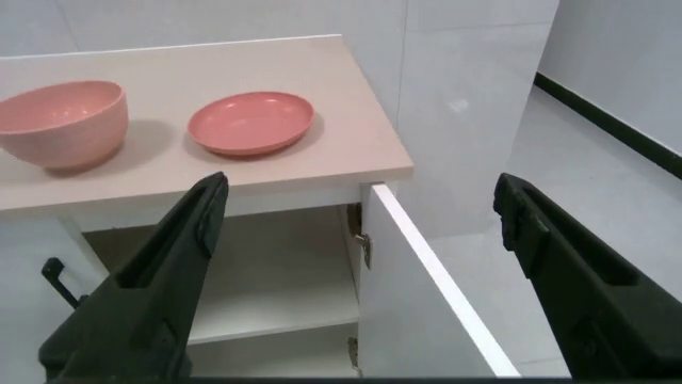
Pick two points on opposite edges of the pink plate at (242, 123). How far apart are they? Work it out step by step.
True span ≈ 16.2 cm
Endpoints: (189, 123), (310, 123)
Span in the image = 310 - 189 = 121 px
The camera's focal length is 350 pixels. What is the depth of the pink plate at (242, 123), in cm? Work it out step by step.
Distance = focal length · true span / span in the image = 350 · 16.2 / 121 = 46.9 cm
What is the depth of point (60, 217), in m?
0.376
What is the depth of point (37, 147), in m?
0.363
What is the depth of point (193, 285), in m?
0.093
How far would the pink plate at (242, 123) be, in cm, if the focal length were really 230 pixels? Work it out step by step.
Distance = focal length · true span / span in the image = 230 · 16.2 / 121 = 30.8 cm
